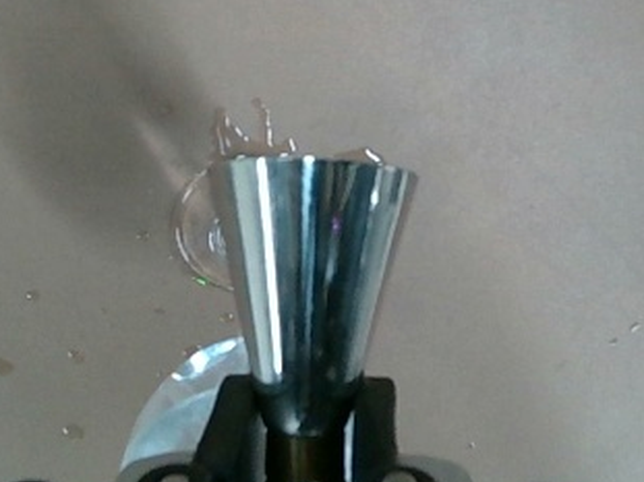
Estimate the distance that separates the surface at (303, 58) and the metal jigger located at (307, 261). roughly 18.7cm
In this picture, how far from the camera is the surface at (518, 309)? 39.5cm, roughly.
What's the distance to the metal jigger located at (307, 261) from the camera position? It's 14.6cm away.
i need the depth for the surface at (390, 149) It's roughly 34.2cm from the lens.
